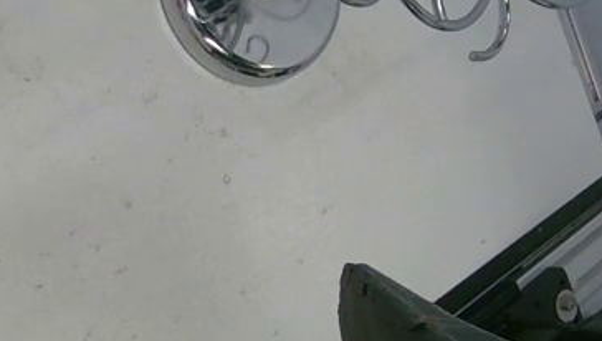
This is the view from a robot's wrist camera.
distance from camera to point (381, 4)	0.620 meters.
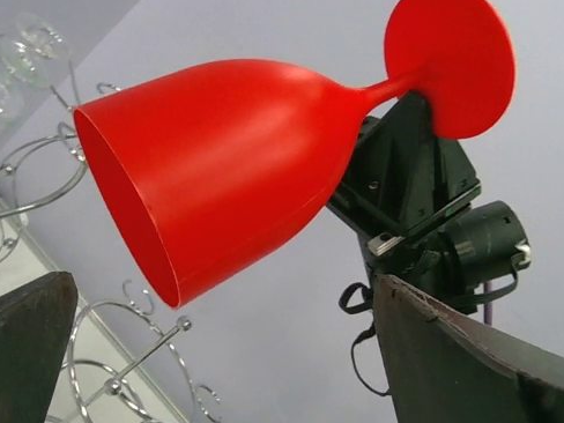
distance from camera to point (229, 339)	0.884 meters.
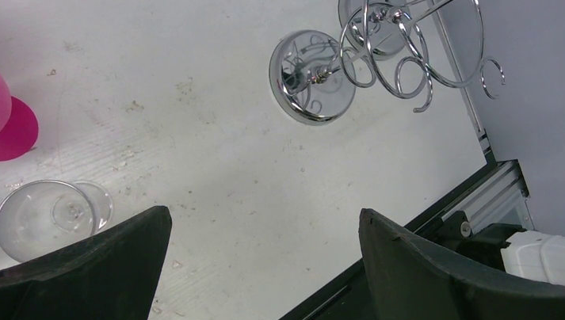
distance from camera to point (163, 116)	0.445 meters.
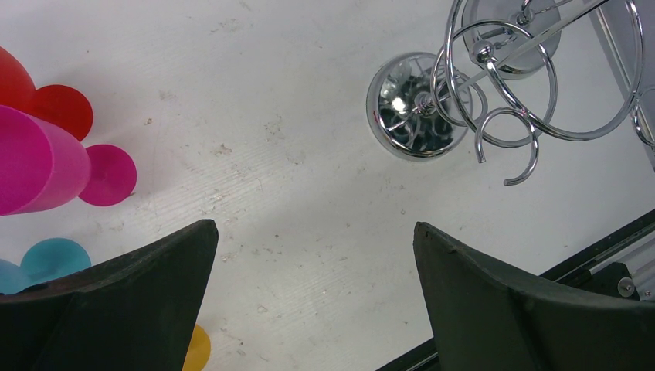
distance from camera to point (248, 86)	0.427 meters.
